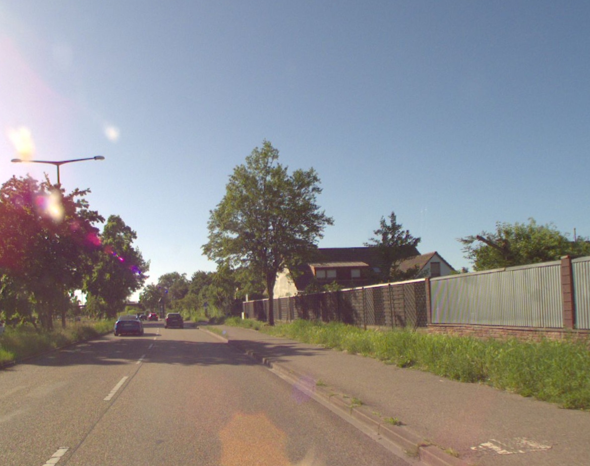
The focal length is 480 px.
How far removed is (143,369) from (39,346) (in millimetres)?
7318

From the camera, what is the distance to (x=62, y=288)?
25809 millimetres

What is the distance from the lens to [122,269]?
181 feet

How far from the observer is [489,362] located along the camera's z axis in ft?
28.2

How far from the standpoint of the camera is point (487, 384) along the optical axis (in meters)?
8.36

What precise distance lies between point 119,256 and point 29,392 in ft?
161

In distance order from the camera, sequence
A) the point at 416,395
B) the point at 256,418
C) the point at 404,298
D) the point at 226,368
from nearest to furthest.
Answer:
the point at 256,418
the point at 416,395
the point at 226,368
the point at 404,298

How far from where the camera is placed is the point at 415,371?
10183 millimetres

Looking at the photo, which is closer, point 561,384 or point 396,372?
point 561,384

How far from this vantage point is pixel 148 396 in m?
8.09

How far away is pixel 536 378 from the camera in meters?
7.58

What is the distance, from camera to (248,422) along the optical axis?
6.31 m

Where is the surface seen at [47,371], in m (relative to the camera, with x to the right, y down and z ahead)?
(-6.66, 3.59, 11.57)

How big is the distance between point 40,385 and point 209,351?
30.6 feet

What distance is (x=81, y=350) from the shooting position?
61.3 ft

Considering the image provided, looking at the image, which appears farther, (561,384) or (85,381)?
(85,381)

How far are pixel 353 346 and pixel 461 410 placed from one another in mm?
7713

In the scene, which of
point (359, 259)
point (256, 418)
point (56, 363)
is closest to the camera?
point (256, 418)

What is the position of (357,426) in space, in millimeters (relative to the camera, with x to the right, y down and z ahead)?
(777, 2486, 6334)

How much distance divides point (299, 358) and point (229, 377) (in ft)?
10.7

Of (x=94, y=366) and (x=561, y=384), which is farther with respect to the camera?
(x=94, y=366)

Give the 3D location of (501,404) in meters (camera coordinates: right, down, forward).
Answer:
(2.64, 2.28, 6.91)

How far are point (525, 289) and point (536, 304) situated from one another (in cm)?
52
